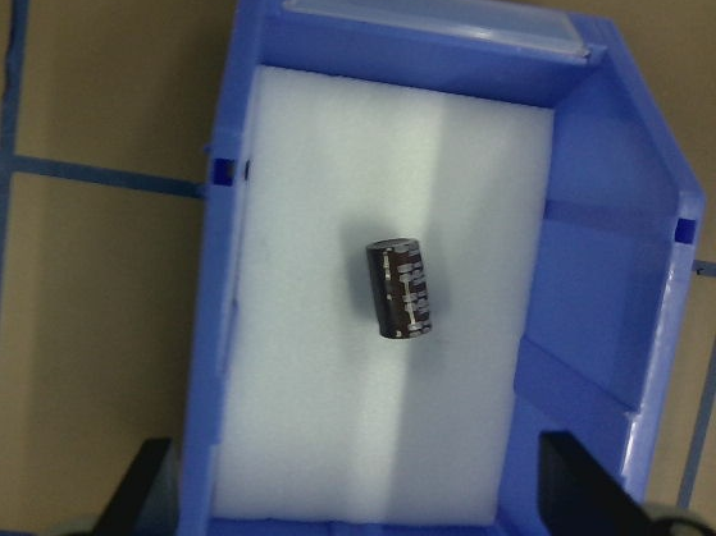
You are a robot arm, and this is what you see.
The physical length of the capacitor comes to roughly 5.7 cm.
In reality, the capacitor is 3.0 cm wide.
